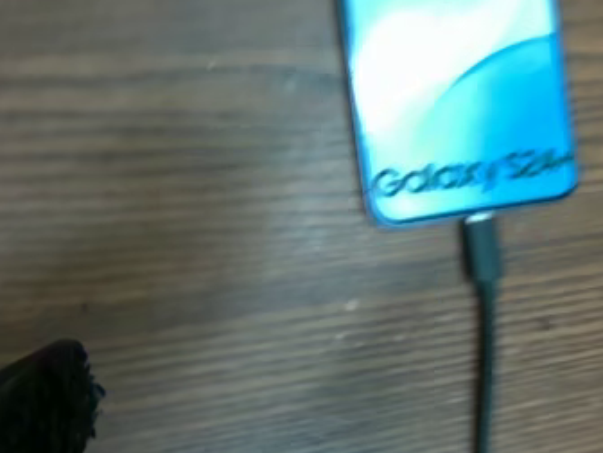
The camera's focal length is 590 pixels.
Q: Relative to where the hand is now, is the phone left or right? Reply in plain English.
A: To line up with the phone, the gripper must shift right.
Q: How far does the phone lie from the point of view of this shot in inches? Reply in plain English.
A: Measured from the camera, the phone is 7.6 inches away.
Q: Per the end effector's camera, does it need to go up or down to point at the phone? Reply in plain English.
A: In the gripper's camera frame, the direction toward the phone is up.
